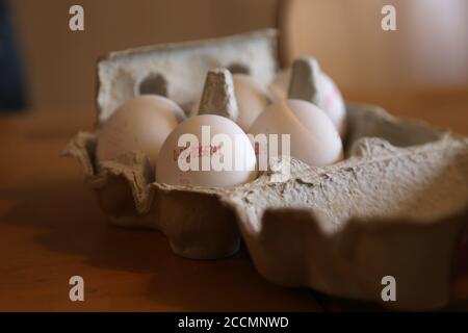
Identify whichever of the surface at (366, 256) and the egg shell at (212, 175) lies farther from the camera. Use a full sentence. Given the surface at (366, 256) and the egg shell at (212, 175), the farther one from the lens is the egg shell at (212, 175).
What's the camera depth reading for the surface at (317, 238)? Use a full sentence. The scene depth at the surface at (317, 238) is 0.418 m.
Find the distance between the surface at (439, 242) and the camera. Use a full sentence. The surface at (439, 242) sits 0.404 m from the camera.
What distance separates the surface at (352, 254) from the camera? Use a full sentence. The camera is separated from the surface at (352, 254) by 0.411 m.
